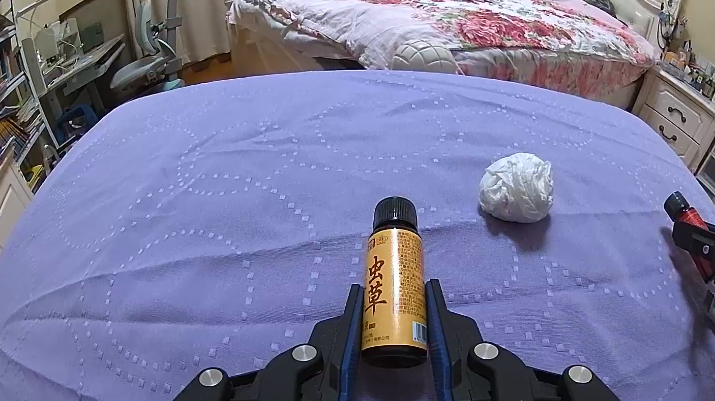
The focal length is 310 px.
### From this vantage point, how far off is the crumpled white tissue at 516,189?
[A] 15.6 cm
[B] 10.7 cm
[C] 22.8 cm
[A] 15.6 cm

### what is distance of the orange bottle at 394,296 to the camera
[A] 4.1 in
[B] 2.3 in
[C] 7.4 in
[A] 4.1 in

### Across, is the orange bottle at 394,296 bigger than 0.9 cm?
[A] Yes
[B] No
[A] Yes

